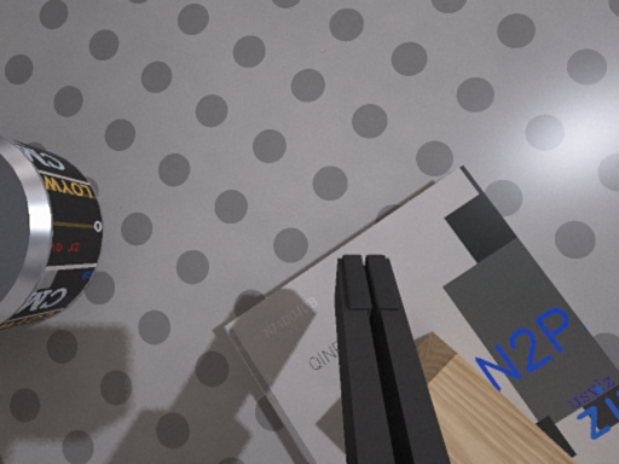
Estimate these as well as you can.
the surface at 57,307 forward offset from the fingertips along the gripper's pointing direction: 2.2 cm
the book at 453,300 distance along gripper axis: 1.5 cm
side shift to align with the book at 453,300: Right 4.2 cm
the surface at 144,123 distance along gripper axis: 8.5 cm
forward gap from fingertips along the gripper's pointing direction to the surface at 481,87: 8.2 cm
